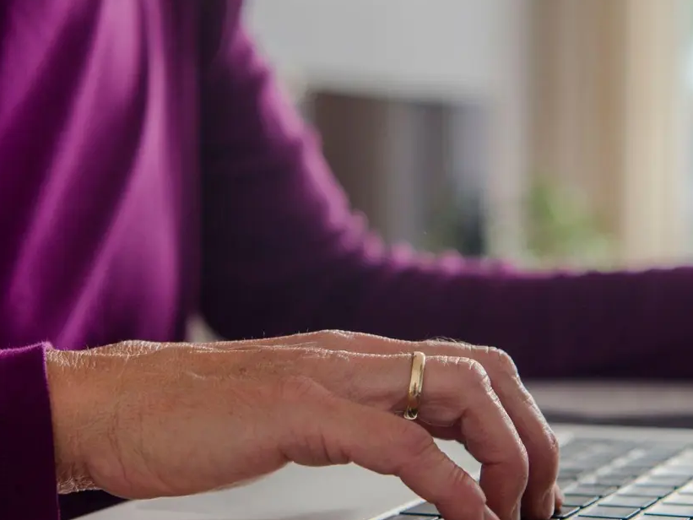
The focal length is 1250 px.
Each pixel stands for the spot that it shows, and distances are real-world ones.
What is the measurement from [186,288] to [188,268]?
2 centimetres

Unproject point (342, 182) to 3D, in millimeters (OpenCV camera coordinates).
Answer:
(-13, -237, 3862)

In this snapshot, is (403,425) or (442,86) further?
(442,86)

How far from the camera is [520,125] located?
5383 millimetres

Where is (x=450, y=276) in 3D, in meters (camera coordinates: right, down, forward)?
(0.09, 0.01, 1.13)

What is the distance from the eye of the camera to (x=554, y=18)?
17.4ft

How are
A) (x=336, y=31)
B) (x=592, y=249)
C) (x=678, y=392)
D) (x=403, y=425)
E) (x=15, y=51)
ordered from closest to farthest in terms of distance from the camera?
(x=403, y=425) → (x=15, y=51) → (x=678, y=392) → (x=336, y=31) → (x=592, y=249)

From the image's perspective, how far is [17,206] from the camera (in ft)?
2.60

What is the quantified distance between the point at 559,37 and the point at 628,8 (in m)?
0.31

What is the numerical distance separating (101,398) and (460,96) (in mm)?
4616

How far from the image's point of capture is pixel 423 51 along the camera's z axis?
470 centimetres

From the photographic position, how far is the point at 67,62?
0.87 m

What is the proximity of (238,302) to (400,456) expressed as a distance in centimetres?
69

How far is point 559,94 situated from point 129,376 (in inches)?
194

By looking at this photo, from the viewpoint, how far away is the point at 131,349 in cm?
57

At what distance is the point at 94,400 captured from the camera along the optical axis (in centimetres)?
53

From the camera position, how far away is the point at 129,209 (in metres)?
0.93

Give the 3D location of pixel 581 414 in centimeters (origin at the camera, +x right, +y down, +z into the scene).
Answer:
(17, 11, 90)

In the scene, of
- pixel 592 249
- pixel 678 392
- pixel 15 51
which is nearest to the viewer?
pixel 15 51

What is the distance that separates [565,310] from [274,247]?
0.93ft

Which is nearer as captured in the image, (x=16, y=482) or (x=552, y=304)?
(x=16, y=482)

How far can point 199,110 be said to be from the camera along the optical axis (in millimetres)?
1153

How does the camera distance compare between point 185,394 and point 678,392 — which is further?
point 678,392
